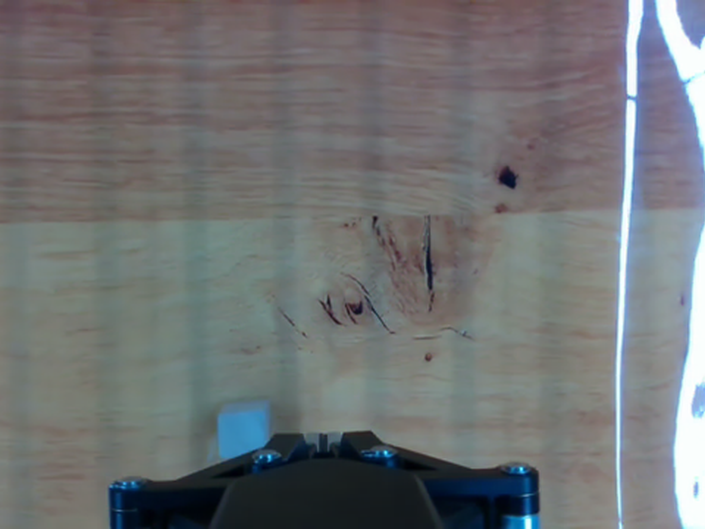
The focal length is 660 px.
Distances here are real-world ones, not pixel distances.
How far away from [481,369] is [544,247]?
62 mm

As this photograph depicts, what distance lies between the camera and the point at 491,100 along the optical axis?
11.84 inches

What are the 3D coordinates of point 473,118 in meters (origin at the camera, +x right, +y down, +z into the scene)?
(0.054, -0.065, 0.301)

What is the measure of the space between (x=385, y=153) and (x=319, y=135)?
0.031 m

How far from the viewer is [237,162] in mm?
297

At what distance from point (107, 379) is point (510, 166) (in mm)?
205

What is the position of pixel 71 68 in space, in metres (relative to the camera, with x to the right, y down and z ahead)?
(-0.125, -0.087, 0.294)

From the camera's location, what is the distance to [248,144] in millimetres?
297

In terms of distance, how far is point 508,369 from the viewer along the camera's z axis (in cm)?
30.1

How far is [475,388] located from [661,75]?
0.533 feet

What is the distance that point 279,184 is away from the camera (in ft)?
0.976

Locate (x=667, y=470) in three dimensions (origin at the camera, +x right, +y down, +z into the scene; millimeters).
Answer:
(142, 93, 304)

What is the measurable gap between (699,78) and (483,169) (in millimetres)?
104

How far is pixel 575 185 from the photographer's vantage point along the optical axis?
11.89 inches

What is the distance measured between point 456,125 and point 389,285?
0.078 metres

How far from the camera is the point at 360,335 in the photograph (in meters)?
0.299

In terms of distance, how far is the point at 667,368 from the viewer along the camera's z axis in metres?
0.304

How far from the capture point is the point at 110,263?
0.967ft
